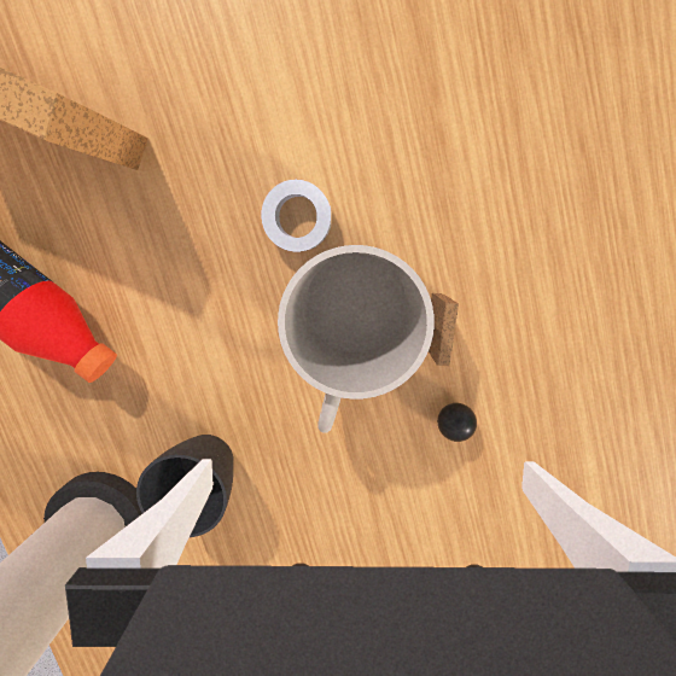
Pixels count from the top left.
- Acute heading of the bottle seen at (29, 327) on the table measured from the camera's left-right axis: 40 deg
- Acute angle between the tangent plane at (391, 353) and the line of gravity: 3 deg
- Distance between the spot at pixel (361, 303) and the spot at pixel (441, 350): 0.083 m
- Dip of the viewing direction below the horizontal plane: 78 deg
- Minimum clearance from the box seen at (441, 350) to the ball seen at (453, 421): 0.046 m
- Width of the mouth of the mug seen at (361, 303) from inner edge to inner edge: 0.087 m
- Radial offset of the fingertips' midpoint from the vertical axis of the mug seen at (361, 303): 0.025 m
